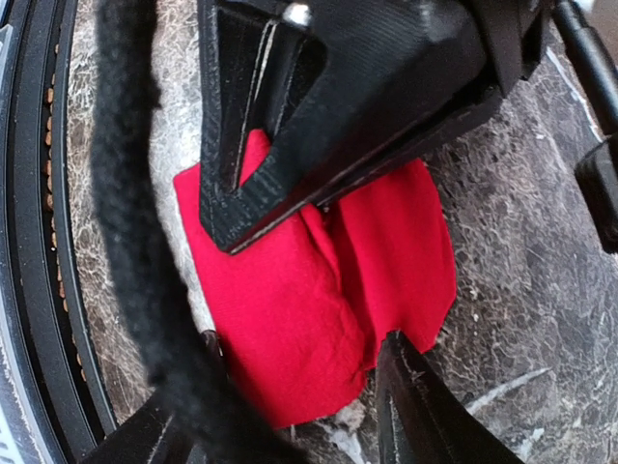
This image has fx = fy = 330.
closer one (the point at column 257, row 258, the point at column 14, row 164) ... point at column 257, row 258
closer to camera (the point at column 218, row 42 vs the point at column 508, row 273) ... point at column 218, row 42
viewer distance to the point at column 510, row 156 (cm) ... 10.7
